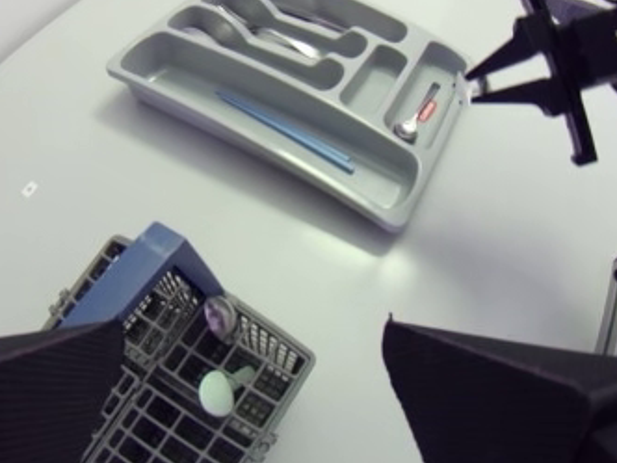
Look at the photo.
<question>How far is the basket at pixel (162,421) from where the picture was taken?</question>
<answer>20.3 centimetres</answer>
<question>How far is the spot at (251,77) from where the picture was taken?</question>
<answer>43.3 centimetres</answer>
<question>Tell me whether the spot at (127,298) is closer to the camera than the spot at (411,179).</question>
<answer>yes</answer>
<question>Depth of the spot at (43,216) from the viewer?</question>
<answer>38.0 centimetres</answer>
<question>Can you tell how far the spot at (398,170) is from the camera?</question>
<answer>42.4 centimetres</answer>
